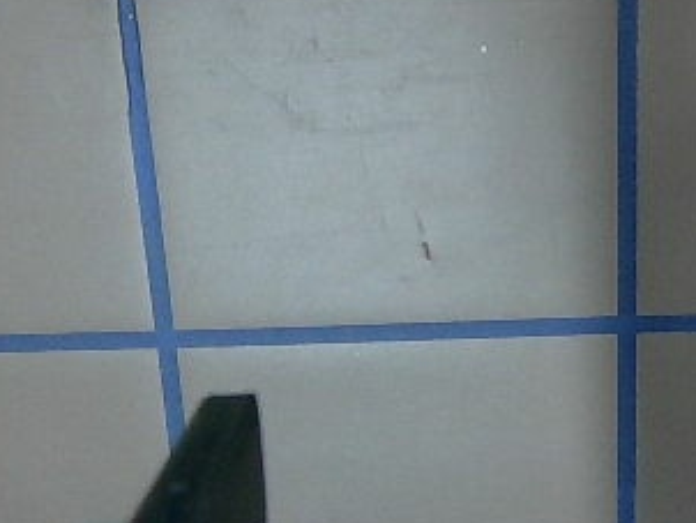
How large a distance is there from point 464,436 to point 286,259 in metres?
0.134

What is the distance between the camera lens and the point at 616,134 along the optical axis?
0.513 meters

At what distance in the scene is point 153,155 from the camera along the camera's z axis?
548mm

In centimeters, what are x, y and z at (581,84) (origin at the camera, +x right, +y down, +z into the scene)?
(11.2, -8.5, 50.6)

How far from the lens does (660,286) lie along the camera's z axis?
1.766ft

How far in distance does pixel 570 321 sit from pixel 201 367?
19.3 cm

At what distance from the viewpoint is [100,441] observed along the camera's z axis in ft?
2.001

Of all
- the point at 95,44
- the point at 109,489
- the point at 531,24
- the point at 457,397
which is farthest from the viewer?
the point at 109,489

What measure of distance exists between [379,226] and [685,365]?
17.5 cm

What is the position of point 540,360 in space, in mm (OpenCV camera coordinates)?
(100, 52, 561)

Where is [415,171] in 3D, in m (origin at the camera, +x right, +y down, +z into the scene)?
(0.033, -0.044, 0.533)

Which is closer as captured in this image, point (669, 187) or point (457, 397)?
point (669, 187)

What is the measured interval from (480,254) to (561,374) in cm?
7.9

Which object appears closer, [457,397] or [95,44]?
[95,44]

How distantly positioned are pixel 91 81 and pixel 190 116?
0.163 ft

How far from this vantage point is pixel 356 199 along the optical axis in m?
0.542

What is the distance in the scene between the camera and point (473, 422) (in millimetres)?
578

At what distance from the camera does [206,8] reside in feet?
1.699

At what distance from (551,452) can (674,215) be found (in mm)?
146

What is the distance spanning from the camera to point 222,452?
133mm

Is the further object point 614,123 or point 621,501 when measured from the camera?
point 621,501

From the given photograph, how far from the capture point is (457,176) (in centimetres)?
53.1

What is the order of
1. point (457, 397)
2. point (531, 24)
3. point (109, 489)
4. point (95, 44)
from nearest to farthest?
point (531, 24)
point (95, 44)
point (457, 397)
point (109, 489)
